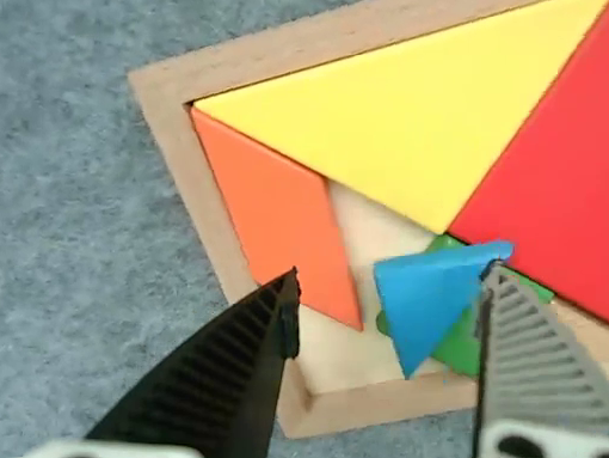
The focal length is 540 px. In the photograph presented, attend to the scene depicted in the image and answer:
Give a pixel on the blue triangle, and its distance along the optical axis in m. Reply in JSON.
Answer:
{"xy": [430, 294], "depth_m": 0.136}

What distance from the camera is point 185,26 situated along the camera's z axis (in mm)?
126

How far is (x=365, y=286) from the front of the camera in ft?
0.502

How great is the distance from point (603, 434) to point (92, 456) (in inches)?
2.77

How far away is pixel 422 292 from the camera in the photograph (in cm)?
13.6

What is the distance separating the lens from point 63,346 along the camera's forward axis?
174 millimetres

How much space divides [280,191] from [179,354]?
5.0cm

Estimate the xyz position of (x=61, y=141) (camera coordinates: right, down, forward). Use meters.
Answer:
(-0.062, -0.022, 0.141)

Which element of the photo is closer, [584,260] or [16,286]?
[584,260]

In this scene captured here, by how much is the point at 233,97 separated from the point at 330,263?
49 millimetres

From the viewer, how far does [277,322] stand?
0.113 meters

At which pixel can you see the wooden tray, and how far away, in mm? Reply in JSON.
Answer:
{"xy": [161, 96], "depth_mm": 126}

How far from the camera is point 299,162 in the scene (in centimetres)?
13.1

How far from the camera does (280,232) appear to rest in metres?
0.139

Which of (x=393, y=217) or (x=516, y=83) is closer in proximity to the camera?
(x=516, y=83)

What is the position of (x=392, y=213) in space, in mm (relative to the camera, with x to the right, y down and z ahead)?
(23, -4, 142)

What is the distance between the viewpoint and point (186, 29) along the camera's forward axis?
0.126m
